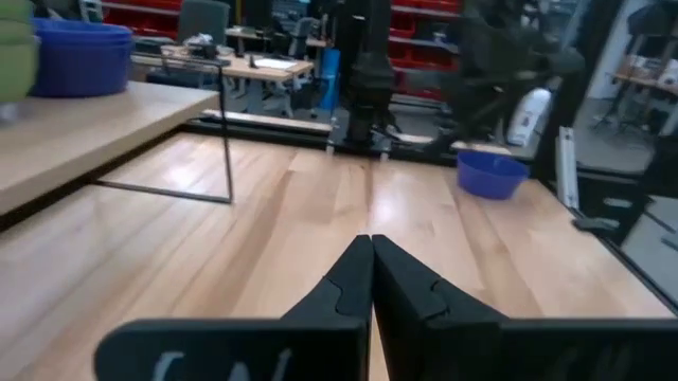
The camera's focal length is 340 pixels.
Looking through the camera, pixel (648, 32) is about 3.383 meters away.
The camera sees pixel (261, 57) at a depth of 2.269 meters.
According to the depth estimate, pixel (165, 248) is 0.375 meters from the camera.
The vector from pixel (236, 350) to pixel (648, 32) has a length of 4.821 meters.
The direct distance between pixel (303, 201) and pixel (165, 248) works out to 0.192 meters.
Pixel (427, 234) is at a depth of 0.455 meters.
